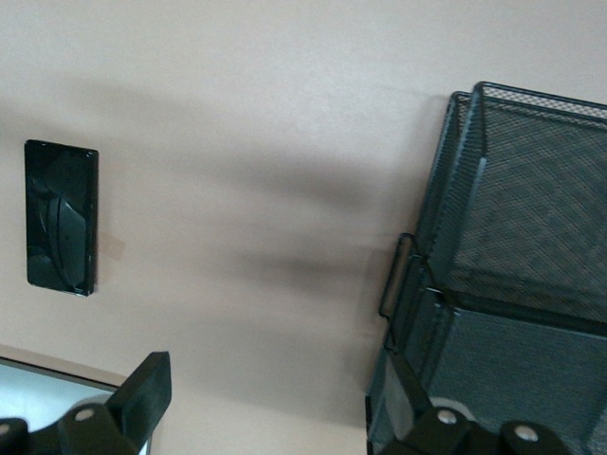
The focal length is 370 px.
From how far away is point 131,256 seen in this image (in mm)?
392

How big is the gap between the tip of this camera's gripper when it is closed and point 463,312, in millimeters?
113

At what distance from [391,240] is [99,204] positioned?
0.302 metres

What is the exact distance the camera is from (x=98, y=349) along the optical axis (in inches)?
16.77

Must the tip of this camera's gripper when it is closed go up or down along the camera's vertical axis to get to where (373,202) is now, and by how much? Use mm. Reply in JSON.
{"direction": "up", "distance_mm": 85}

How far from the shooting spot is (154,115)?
0.350 m

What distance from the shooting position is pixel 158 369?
138 millimetres

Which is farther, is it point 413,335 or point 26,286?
point 26,286

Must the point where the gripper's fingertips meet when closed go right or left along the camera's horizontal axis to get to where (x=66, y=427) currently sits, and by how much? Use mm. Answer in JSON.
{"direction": "left", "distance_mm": 55}

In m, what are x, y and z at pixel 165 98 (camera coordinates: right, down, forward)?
(-0.133, -0.124, 0.345)

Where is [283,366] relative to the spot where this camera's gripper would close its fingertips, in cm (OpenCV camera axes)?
(-1.5, 9.4, 24.5)

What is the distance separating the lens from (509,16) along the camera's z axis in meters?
0.304

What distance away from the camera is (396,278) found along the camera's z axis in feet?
1.203

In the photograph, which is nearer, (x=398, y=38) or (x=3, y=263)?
(x=398, y=38)

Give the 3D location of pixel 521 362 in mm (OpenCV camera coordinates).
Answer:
(225, 140, 380)

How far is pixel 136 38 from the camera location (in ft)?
1.096

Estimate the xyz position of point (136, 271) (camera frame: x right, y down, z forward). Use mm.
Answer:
(-184, 46, 395)

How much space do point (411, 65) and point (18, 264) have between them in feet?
1.516

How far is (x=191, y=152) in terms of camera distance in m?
0.356

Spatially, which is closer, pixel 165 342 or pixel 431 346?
pixel 431 346

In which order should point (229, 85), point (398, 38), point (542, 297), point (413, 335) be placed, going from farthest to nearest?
1. point (542, 297)
2. point (229, 85)
3. point (398, 38)
4. point (413, 335)

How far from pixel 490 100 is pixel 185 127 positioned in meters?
0.280

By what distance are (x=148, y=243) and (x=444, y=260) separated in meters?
0.293

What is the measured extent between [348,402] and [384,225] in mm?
210

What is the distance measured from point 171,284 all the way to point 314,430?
237 millimetres

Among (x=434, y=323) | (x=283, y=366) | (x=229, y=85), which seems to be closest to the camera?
(x=434, y=323)

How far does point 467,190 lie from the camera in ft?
0.762
